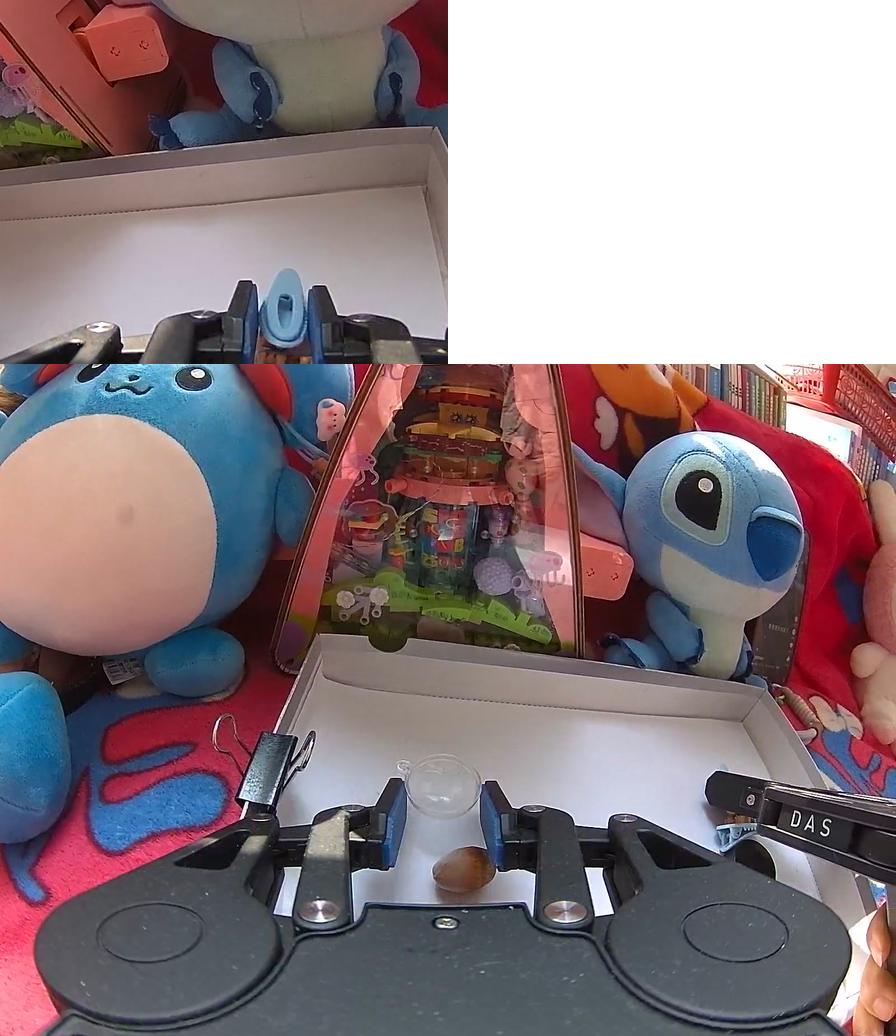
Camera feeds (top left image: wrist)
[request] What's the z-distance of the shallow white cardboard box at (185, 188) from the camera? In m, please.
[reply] 0.22 metres.
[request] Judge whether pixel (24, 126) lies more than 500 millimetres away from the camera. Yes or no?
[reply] No.
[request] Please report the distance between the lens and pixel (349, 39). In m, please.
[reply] 0.19 metres.
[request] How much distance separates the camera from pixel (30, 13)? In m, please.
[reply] 0.20 metres.
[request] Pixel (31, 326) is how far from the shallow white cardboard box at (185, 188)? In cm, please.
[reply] 10 centimetres.
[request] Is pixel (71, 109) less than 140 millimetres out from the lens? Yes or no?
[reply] No.
